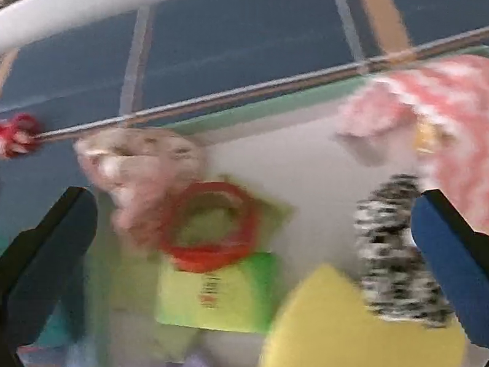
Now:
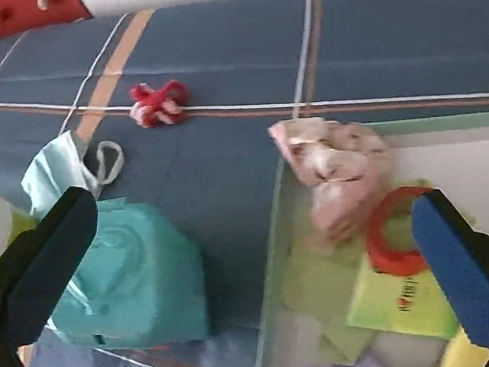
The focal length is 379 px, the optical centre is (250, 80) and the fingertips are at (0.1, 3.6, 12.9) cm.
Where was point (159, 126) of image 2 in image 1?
[17, 156]
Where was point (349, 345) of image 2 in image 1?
[174, 343]
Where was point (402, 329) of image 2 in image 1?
[209, 325]
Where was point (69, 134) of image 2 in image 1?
out of view
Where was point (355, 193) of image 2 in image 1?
[146, 195]
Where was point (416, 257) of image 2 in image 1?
[213, 253]
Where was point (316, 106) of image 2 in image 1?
[140, 116]
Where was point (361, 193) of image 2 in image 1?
[153, 195]
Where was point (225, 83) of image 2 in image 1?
[69, 107]
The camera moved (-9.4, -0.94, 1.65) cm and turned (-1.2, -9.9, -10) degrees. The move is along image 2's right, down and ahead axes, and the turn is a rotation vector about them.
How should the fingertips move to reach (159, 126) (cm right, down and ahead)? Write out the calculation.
In image 1: (17, 156)
Lens distortion: too large to triangulate
Estimated depth ≈ 32.7 cm
Right of the camera ≈ -8.1 cm
Down from the camera ≈ 4.1 cm
From the fingertips = (right, down, depth) - fingertips = (-8.1, 4.1, 32.7) - (0.1, 3.6, 12.9) = (-8.2, 0.5, 19.8) cm
Would closing now pinch that exact spot? no
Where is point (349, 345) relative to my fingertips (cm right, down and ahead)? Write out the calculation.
In image 1: (174, 343)
Lens distortion: too large to triangulate
Estimated depth ≈ 17.2 cm
Right of the camera ≈ 5.7 cm
Down from the camera ≈ 15.1 cm
From the fingertips = (right, down, depth) - fingertips = (5.7, 15.1, 17.2) - (0.1, 3.6, 12.9) = (5.6, 11.5, 4.3) cm
Would closing now pinch that exact spot? no
